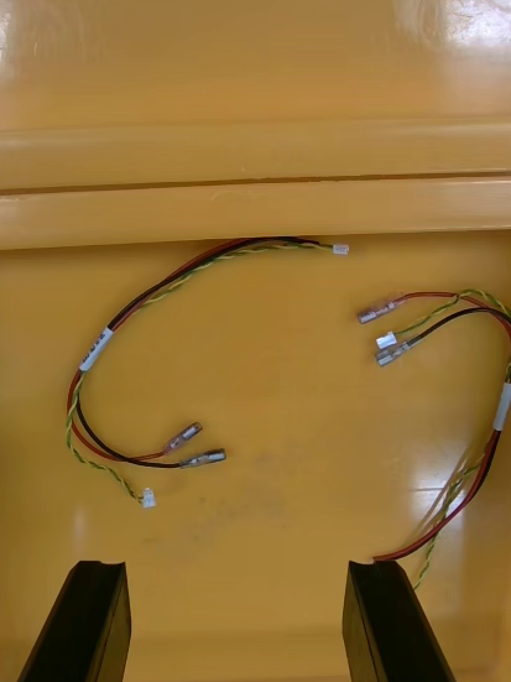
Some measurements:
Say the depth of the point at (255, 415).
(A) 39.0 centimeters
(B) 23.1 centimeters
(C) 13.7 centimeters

B

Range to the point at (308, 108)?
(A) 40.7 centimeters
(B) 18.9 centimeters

B

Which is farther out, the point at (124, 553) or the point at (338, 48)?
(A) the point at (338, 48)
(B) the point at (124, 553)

B

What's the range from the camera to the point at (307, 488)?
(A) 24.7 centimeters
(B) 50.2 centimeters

A

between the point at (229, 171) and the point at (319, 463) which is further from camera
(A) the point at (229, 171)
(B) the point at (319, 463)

B

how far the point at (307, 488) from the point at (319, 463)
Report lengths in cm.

1.5 centimeters

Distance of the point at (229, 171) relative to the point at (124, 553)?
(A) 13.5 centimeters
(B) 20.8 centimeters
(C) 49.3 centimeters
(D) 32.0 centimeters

B

